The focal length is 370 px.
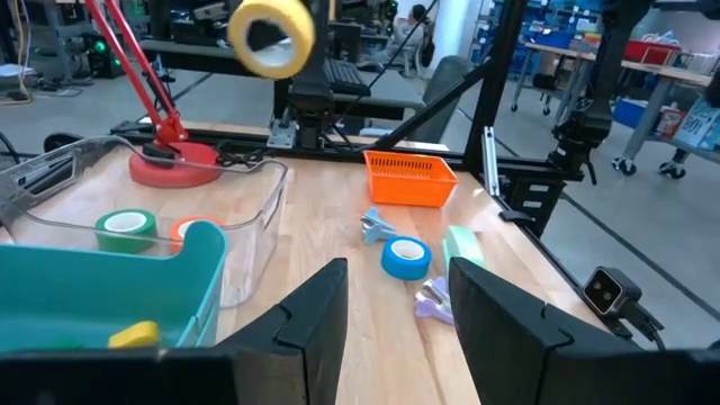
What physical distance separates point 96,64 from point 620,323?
5.133 meters

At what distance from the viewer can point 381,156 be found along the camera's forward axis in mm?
688

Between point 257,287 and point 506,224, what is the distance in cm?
42.2

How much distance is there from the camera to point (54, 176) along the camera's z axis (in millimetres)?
524

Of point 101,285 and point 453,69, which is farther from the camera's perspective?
point 453,69

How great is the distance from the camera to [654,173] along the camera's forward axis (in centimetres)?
365.4

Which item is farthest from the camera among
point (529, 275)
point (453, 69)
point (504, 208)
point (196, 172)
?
point (453, 69)

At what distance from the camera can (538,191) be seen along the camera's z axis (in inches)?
33.21

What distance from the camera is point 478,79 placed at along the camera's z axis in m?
0.717

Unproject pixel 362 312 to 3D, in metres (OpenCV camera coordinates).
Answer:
(0.000, 0.115, 0.395)

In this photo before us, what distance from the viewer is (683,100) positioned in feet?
10.720

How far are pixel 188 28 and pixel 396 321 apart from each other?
0.965 meters

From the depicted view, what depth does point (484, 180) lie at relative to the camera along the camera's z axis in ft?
2.525

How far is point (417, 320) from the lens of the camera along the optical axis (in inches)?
15.56

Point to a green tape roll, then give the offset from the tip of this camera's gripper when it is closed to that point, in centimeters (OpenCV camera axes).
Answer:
(125,228), offset (-28.9, 0.8, 31.5)

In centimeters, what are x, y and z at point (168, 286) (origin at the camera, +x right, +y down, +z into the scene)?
(-17.3, 7.1, 32.1)

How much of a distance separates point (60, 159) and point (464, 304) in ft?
2.167

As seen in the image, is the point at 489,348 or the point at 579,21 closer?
the point at 489,348
